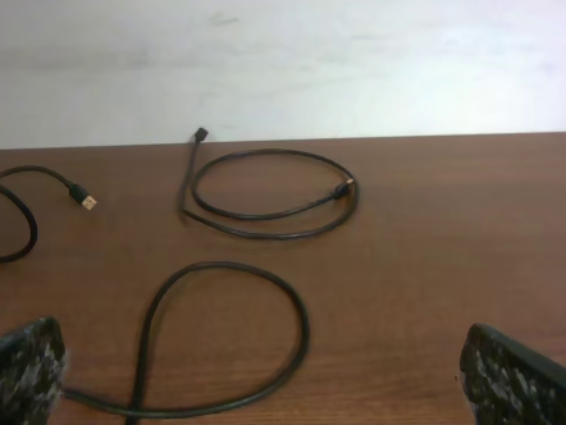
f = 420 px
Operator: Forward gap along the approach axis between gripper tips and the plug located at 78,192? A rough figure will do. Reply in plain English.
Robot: Roughly 348 mm ahead of the tips.
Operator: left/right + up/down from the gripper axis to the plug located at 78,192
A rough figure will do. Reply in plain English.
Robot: It's 216 mm left and 130 mm down in the gripper's frame.
